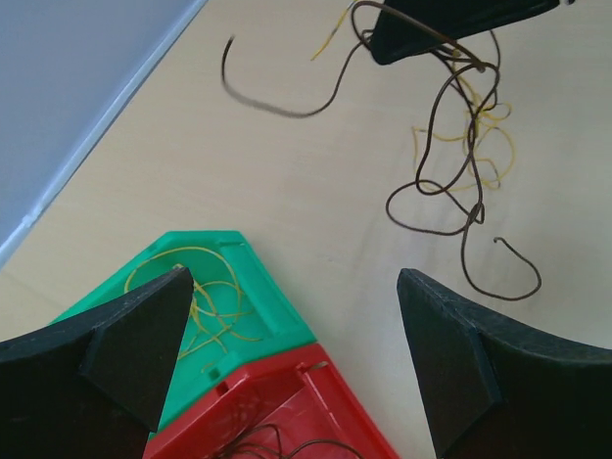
How much distance separates the camera from the spot at pixel (261, 243)? (in mm) -> 352
What's the distance to the spot at pixel (266, 203) from the camera position? (in mm) -> 372
how far away is the spot at pixel (368, 326) from the camera in this shot
(in mm) -> 288
If you measured from the camera, how much farther would the spot at pixel (237, 308) be than the spot at pixel (81, 339)? (in mm) -> 238
Between the spot at pixel (492, 46) and the spot at pixel (0, 180), which is nearer the lens? -> spot at pixel (492, 46)
How far apart are the spot at pixel (368, 326) and the spot at pixel (81, 339) in real space, point to point? (in mm) -> 234
Distance from the spot at pixel (266, 203) to the spot at pixel (492, 46)? (in mm) -> 276
